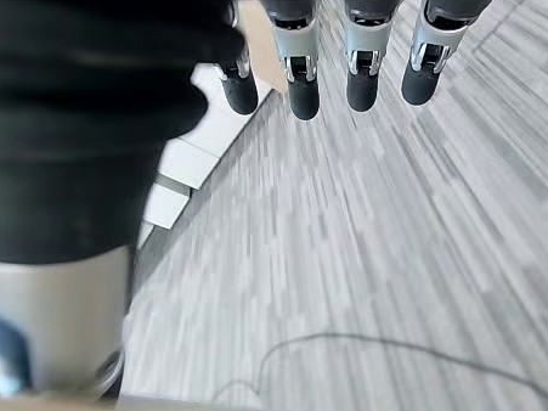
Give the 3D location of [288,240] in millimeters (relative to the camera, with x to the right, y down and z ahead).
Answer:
(51, 119, 1315)

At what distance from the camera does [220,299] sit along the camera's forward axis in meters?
1.539

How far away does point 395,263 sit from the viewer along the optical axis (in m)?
0.912

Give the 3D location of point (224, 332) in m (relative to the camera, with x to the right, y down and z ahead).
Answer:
(-0.180, 0.463, 1.426)

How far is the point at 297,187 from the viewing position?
139.3 cm

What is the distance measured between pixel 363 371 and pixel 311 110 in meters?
0.839

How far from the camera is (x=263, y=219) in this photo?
1511 millimetres

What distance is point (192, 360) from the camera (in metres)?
1.537

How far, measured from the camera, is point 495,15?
937mm

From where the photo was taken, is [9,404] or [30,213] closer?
[30,213]

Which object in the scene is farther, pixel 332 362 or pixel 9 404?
pixel 332 362

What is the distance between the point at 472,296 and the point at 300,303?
0.519 meters

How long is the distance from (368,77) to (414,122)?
36.88 inches

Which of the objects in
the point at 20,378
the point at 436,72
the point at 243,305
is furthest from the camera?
the point at 243,305

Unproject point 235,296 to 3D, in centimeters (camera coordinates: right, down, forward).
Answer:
(-14.5, 34.1, 146.2)

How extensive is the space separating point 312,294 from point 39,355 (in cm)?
109.2

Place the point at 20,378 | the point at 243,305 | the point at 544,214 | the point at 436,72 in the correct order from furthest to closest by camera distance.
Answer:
the point at 243,305, the point at 544,214, the point at 436,72, the point at 20,378

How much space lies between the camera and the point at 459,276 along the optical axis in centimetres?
76.9

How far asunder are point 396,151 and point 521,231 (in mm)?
410

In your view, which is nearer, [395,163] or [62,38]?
[62,38]

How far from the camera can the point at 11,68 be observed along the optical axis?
3.9cm

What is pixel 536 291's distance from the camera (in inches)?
25.55

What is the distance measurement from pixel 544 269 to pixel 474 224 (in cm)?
15.8
